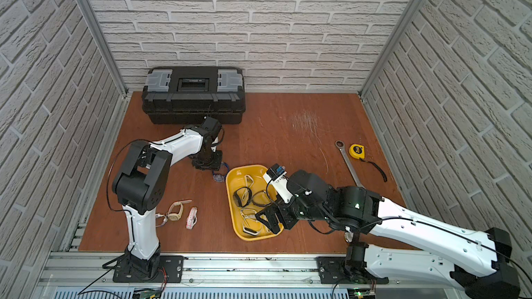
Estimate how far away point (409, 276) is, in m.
0.568
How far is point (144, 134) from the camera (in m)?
1.069
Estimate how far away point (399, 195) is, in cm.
91.2
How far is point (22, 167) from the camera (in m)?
0.663
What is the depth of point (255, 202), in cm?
88.1
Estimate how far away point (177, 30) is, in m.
1.023
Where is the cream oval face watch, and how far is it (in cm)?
(246, 230), 81.4 cm
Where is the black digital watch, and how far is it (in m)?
(241, 196), 0.886 m
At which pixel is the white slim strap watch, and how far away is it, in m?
(249, 181), 0.911 m
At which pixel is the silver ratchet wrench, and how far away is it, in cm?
(340, 144), 104.1 cm
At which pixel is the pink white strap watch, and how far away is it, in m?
(191, 220), 0.816 m
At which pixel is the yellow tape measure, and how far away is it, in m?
(357, 151), 0.996 m
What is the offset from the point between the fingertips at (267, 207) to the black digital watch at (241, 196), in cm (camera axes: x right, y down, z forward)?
-6.3, 2.5, 18.1
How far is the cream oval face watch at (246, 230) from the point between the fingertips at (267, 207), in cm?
16.5
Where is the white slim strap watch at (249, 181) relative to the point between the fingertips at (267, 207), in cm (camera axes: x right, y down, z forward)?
-3.4, -2.0, 20.5
